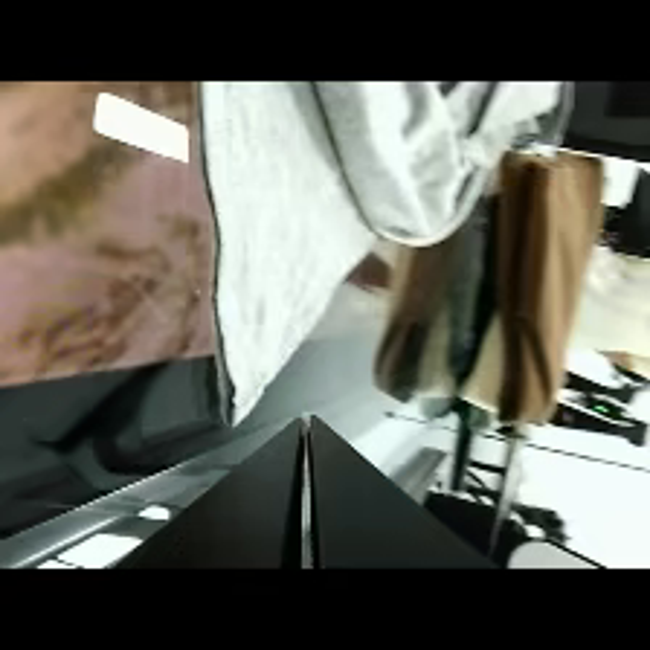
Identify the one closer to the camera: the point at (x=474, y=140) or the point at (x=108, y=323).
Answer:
point at (x=108, y=323)
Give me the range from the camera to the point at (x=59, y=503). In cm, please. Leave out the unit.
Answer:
20.1
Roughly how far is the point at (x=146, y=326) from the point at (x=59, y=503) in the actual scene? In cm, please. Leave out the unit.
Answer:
5.8
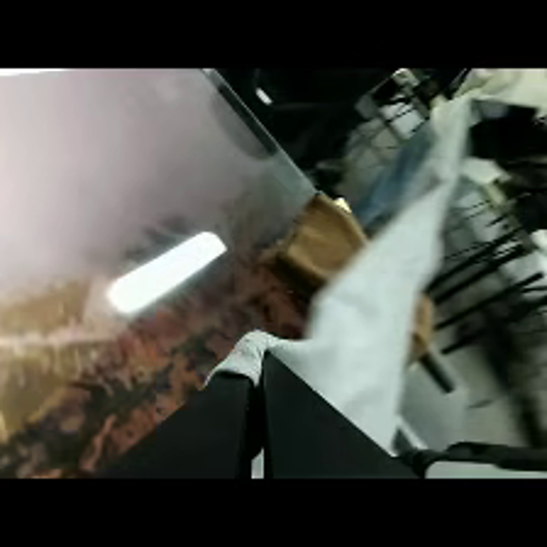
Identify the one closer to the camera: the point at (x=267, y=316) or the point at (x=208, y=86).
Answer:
point at (x=267, y=316)
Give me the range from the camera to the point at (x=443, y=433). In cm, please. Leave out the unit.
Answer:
117.1
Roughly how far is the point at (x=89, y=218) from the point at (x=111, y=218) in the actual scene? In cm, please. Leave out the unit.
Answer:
3.5
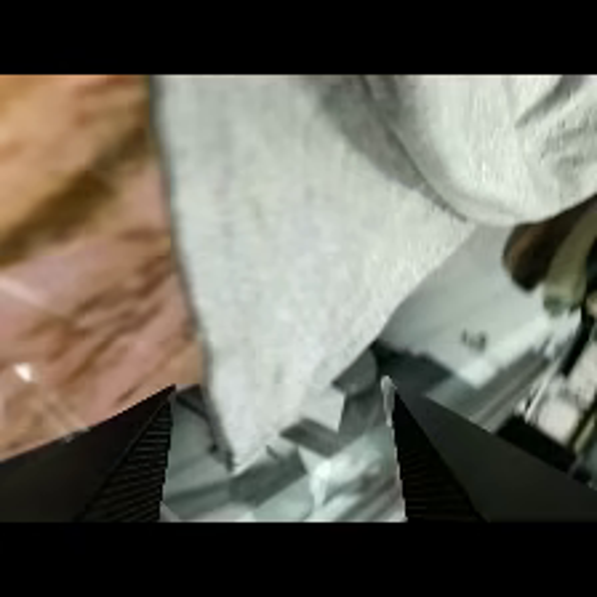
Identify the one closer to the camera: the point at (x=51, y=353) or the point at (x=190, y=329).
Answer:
point at (x=51, y=353)
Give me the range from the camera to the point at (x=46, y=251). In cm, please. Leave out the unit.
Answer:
13.2
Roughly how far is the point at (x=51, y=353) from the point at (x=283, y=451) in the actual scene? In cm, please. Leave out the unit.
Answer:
17.1
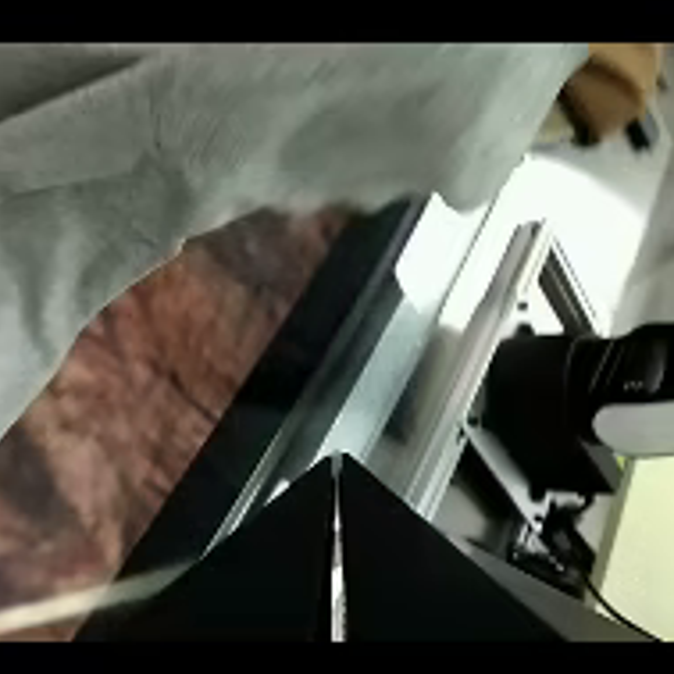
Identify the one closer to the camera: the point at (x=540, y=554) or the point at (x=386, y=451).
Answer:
point at (x=386, y=451)
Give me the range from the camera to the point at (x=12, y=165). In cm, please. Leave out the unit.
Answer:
42.3
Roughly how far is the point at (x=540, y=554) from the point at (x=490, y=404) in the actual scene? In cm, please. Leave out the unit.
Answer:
14.6
